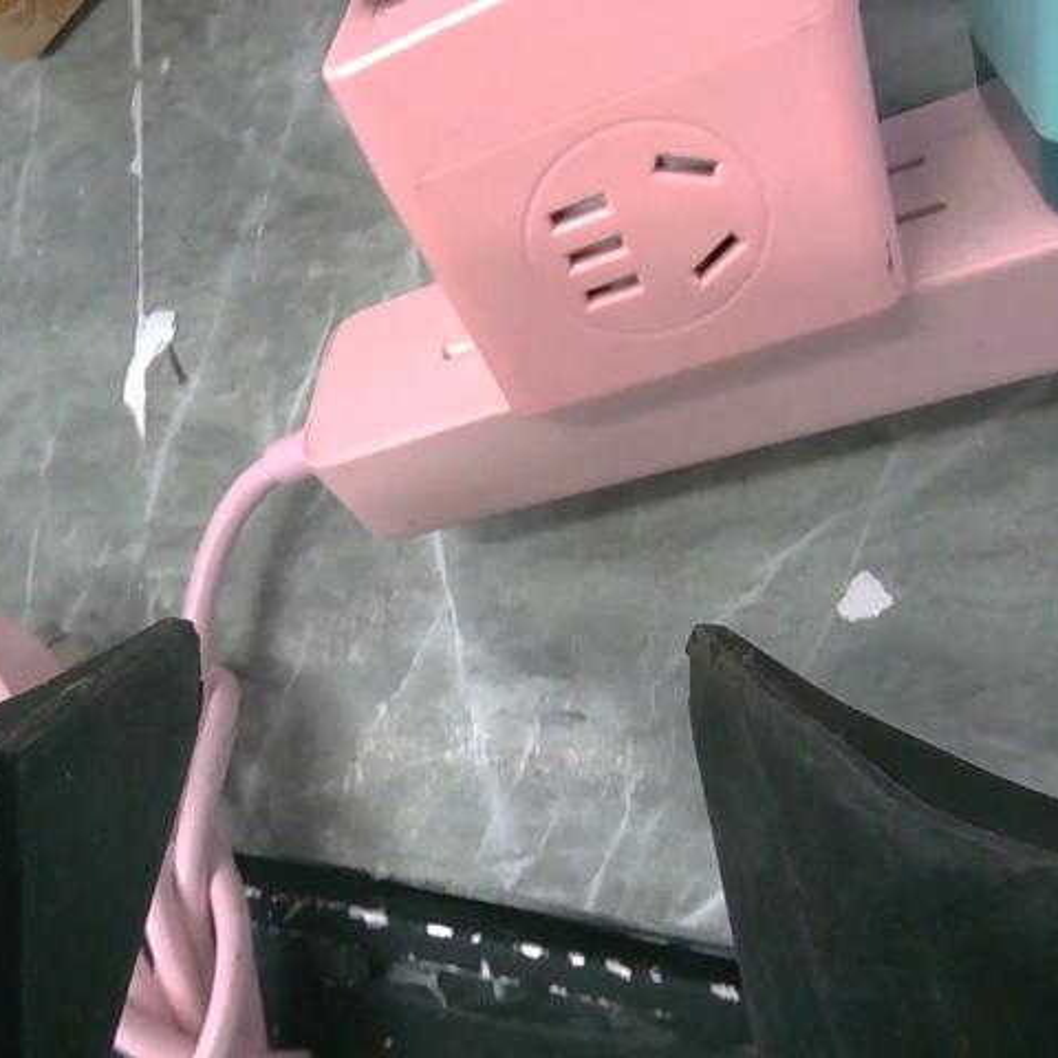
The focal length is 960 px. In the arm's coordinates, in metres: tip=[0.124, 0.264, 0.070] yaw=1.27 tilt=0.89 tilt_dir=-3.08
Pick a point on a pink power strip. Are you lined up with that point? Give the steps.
Pink power strip: pixel (1048, 292)
Going straight down, the gripper lands at: (569, 597)
Error right in the picture: about 0.084 m
Error up in the picture: about 0.051 m
Picture right, in the arm's axes = (cos(yaw), sin(yaw)) = (cos(1.27), sin(1.27)) = (0.296, 0.955)
Picture up, in the arm's axes = (-sin(yaw), cos(yaw)) = (-0.955, 0.296)
Move = error right * picture right + error up * picture up = 0.084 * (0.296, 0.955) + 0.051 * (-0.955, 0.296) = (-0.024, 0.095) m
Target = tip + move = (0.124, 0.264) + (-0.024, 0.095) = (0.100, 0.359) m
Distance to move = sqrt((-0.024)^2 + 0.095^2) = 0.098 m
Lined up (within 0.02 m)? 0.098 >= 0.02, so no
